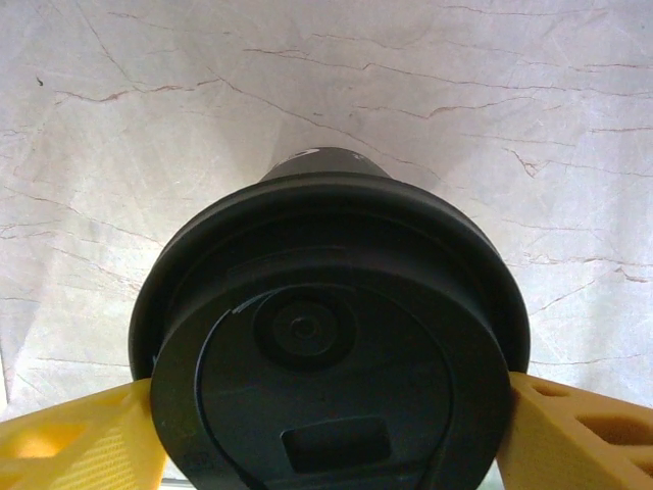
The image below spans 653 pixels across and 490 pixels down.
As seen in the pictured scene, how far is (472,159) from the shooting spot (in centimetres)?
18.3

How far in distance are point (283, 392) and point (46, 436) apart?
0.043m

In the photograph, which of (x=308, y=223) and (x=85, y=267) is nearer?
(x=308, y=223)

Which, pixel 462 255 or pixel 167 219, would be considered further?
pixel 167 219

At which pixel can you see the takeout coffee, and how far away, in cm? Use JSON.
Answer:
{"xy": [327, 337], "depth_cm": 7.6}

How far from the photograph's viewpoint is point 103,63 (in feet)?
0.529

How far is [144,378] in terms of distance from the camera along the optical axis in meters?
0.089

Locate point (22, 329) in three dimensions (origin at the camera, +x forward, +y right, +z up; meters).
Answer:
(0.211, -0.159, -0.044)

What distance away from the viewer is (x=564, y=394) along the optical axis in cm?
7.6

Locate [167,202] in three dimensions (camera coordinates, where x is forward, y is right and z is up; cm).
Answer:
(18.6, -7.2, 2.0)

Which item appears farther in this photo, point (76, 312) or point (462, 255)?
point (76, 312)

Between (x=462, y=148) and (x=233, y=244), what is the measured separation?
0.453ft

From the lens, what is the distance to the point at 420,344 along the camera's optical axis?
0.075 meters

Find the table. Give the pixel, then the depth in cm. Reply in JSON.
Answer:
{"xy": [102, 102], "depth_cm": 16.7}

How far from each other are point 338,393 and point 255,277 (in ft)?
0.100

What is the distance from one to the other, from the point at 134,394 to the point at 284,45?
13.9 centimetres

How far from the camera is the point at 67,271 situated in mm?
198

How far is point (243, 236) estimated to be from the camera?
77 mm

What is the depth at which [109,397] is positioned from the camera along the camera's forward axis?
0.080 meters
